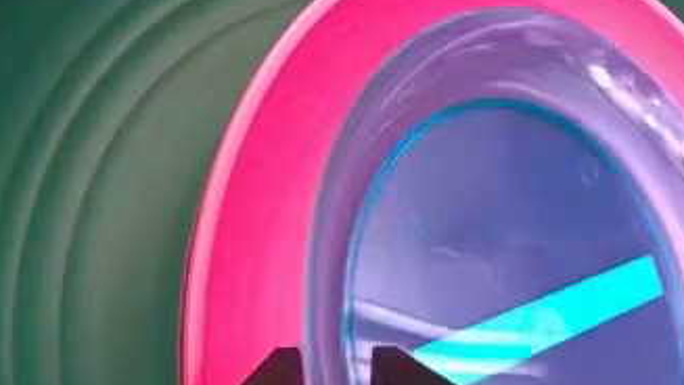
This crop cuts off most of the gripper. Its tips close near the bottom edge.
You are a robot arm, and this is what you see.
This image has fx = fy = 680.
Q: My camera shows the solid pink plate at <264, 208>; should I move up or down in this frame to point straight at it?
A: To be aimed dead at the solid pink plate at <264, 208>, I should move in my camera view up.
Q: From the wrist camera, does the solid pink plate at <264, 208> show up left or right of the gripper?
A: For alignment with the solid pink plate at <264, 208>, the direction of travel is left.
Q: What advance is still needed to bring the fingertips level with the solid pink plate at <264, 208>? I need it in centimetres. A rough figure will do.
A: Along where the gripper points, the separation between its tips and the solid pink plate at <264, 208> is 3 cm.
